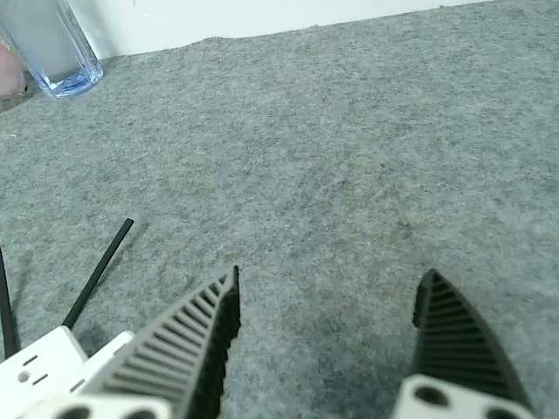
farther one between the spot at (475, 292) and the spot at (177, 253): The spot at (177, 253).
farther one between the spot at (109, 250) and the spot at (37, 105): The spot at (37, 105).
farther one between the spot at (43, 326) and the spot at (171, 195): The spot at (171, 195).
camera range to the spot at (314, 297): 0.211 m.
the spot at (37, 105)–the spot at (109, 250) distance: 0.229 m.
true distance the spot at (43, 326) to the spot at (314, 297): 0.155 m.
